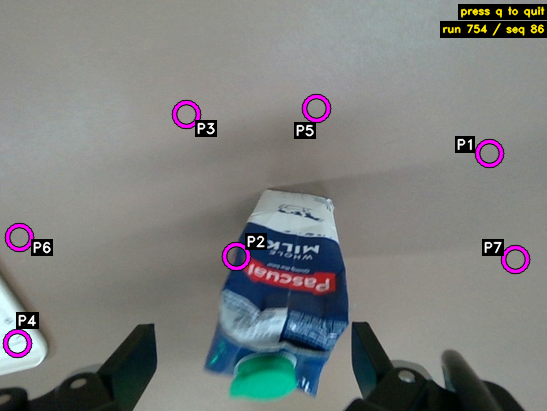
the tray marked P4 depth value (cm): 48
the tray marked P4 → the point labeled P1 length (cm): 65
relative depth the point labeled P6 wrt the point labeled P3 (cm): 8
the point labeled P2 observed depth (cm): 21
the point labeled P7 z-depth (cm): 34
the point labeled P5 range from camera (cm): 32
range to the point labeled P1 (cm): 31
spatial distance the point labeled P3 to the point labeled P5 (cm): 13
